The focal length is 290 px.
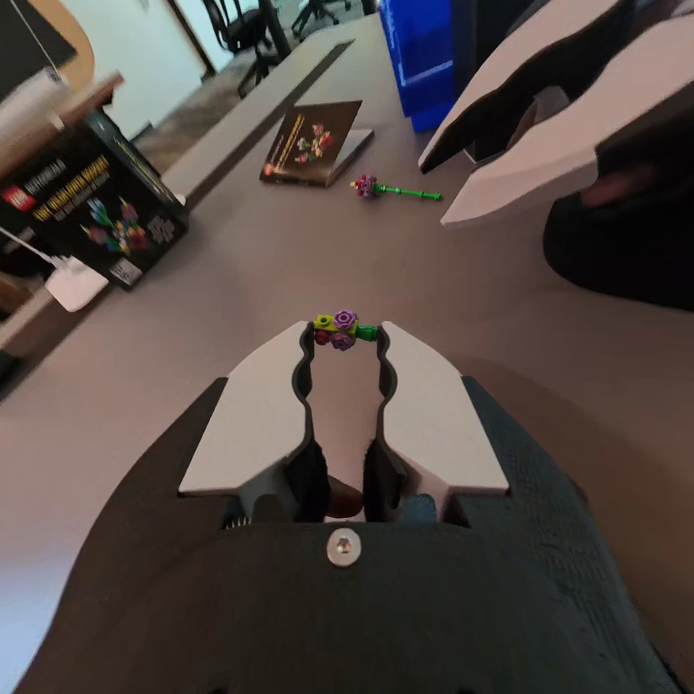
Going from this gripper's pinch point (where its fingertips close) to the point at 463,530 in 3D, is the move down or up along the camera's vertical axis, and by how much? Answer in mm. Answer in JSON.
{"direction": "down", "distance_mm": 42}

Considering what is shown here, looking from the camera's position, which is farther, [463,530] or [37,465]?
[37,465]

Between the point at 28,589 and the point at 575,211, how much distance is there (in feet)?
1.453

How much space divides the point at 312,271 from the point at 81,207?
0.259 metres

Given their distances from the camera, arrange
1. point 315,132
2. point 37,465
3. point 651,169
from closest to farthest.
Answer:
point 651,169
point 37,465
point 315,132

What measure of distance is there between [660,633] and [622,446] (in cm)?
6.5

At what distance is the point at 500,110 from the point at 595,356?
0.130 meters

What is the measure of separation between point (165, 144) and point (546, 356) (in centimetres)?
423.1

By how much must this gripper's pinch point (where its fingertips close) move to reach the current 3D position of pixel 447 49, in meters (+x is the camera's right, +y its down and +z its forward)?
(0.136, -0.391, 0.248)

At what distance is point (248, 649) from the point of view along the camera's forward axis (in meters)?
0.039

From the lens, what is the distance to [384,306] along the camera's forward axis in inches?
8.59

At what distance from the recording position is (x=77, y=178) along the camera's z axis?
0.294 m

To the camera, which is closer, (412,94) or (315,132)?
(412,94)

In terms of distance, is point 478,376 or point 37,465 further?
point 37,465

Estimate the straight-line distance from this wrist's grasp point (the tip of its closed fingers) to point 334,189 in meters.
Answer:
0.239

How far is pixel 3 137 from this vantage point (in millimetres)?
310

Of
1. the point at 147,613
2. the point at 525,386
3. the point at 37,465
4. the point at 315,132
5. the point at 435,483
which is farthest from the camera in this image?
the point at 315,132

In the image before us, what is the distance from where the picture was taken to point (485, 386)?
0.166 metres

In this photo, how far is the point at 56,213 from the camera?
29.1cm

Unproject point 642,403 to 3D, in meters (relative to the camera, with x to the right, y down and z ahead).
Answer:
(0.140, 0.027, 0.138)

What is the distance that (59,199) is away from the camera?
290 millimetres

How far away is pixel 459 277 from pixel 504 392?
88 mm

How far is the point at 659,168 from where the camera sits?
109mm

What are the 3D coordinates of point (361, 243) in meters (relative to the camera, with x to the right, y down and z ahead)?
(0.013, -0.093, 0.261)

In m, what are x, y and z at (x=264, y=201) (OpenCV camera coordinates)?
(-0.102, -0.180, 0.360)

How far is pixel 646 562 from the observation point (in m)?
0.114

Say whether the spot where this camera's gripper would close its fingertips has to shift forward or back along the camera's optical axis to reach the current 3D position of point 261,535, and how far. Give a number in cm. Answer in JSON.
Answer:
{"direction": "back", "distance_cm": 9.2}
